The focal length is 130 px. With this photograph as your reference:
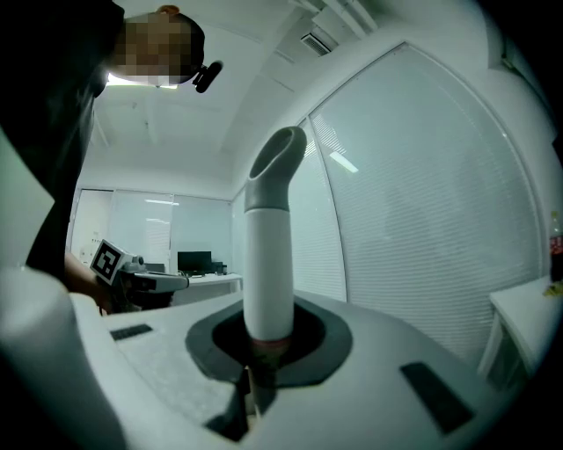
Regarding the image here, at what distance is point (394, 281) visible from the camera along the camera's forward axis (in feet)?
1.778

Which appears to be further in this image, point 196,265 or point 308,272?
point 196,265

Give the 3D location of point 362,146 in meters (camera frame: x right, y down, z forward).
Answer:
(0.542, -0.505, 0.702)

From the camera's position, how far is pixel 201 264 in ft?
7.219

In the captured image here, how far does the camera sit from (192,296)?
6.786 ft

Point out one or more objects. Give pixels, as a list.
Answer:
- white broom handle [266, 264]

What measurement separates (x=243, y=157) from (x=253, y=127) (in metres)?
0.628

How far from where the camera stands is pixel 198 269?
7.085 ft

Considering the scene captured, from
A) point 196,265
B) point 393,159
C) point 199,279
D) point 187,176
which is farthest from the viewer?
point 187,176

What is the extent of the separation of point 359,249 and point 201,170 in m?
3.205

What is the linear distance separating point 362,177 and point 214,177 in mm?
2943

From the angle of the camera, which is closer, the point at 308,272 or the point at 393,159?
the point at 393,159

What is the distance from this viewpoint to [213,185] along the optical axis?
2.710 metres

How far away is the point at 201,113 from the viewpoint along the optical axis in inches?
72.52

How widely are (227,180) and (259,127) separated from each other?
1435 millimetres

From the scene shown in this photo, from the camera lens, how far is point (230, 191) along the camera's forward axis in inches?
113.80

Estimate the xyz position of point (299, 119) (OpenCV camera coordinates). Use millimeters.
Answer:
(215, -1088, 1167)

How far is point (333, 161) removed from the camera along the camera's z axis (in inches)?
35.15
